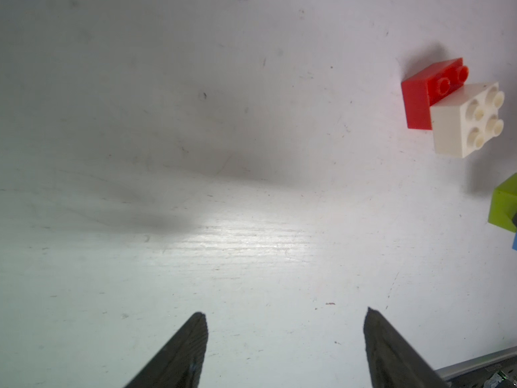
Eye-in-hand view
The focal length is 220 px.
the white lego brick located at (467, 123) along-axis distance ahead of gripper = 73 mm
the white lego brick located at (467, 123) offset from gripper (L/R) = 106 mm to the right
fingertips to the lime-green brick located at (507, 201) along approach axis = 100 mm
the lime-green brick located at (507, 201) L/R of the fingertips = Right
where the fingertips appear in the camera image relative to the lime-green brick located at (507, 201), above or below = Below
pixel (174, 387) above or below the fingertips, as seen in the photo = Below
